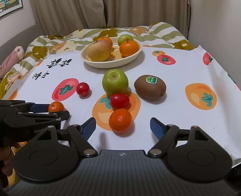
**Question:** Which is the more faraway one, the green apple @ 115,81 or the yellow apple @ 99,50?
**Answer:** The yellow apple

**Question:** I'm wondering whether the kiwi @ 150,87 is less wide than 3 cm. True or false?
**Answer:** False

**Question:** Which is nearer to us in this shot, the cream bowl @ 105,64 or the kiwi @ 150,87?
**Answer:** The kiwi

